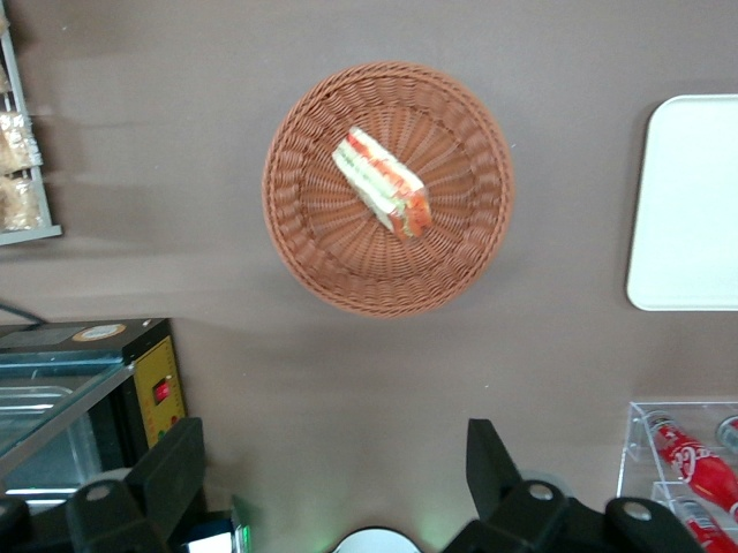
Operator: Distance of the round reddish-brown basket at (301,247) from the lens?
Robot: 56.4 cm
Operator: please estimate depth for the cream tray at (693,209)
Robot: 55.8 cm
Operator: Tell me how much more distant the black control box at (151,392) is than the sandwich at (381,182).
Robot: 10.3 cm
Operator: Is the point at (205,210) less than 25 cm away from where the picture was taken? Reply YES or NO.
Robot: NO
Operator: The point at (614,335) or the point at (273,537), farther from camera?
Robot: the point at (273,537)
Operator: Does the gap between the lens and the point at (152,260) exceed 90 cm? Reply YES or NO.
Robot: NO
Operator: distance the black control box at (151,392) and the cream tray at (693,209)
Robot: 72.2 cm
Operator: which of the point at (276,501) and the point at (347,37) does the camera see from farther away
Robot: the point at (276,501)
